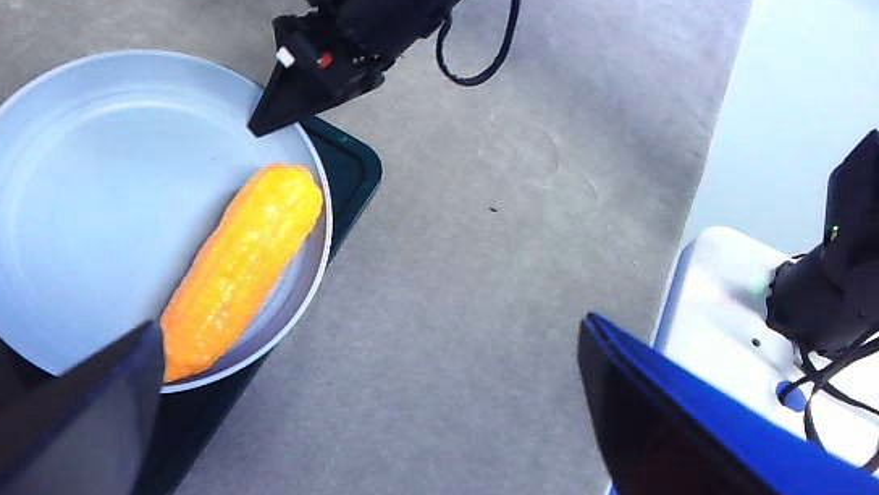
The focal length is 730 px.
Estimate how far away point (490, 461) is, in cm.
42.2
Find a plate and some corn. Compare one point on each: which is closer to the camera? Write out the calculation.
Plate: at (89, 193), depth ≈ 46.4 cm
Corn: at (241, 266), depth ≈ 41.4 cm
Comparison: 41.4 < 46.4
Closer to the camera: corn
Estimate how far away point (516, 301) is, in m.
0.485
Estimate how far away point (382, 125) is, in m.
0.550
